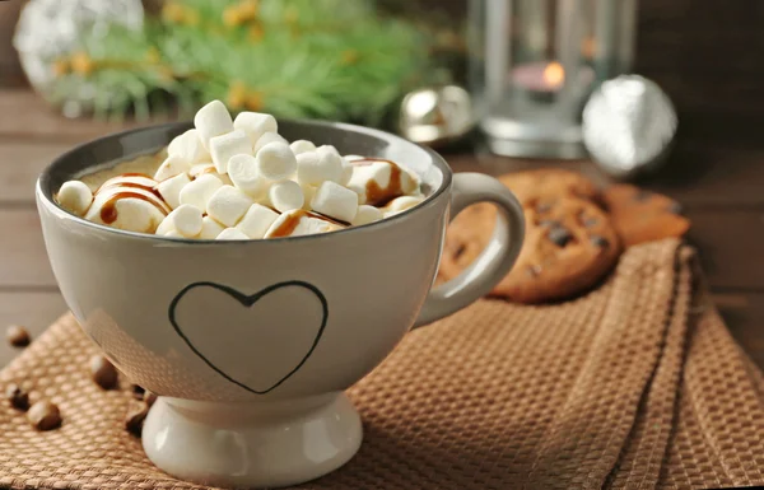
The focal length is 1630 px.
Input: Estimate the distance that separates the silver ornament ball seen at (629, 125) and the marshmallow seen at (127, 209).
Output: approx. 38.2 cm
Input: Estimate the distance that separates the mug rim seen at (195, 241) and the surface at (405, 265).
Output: approx. 6.5 cm
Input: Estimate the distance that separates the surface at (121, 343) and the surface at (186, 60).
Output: approx. 44.6 cm
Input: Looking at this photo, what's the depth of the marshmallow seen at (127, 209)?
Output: approx. 45.4 cm
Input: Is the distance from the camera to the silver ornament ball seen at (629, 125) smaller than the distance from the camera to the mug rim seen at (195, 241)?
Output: no
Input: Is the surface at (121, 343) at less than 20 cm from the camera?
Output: no
